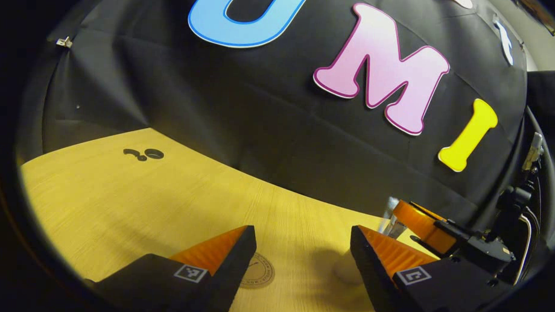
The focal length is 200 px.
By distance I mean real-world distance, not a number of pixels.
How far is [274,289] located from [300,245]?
137 mm

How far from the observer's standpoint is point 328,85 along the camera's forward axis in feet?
1.36

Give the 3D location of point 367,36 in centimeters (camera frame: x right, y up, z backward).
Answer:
(20.8, 33.2, -34.8)

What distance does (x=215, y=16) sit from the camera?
343mm

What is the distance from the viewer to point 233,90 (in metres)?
0.45

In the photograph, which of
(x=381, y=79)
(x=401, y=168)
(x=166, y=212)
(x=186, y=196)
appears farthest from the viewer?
(x=401, y=168)

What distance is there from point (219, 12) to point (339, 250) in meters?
0.69

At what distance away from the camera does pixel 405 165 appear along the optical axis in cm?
49.3

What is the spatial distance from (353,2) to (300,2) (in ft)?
0.45

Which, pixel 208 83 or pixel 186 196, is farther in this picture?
pixel 208 83

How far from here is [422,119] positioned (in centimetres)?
42.5

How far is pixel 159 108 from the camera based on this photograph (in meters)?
0.49

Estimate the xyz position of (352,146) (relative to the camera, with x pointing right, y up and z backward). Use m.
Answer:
(0.198, 0.027, -0.487)

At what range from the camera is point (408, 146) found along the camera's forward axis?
0.47 meters

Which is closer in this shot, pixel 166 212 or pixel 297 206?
pixel 166 212

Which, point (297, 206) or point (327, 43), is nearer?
point (327, 43)

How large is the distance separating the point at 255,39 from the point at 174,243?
482 millimetres

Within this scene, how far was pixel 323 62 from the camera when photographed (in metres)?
0.39

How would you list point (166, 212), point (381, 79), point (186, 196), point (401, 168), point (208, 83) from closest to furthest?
point (166, 212) → point (186, 196) → point (381, 79) → point (208, 83) → point (401, 168)

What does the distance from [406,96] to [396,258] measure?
485 millimetres

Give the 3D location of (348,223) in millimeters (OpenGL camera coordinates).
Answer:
(194, -221, -493)

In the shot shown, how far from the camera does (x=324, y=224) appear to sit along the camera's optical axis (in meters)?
0.45

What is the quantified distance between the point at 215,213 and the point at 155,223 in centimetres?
12.1
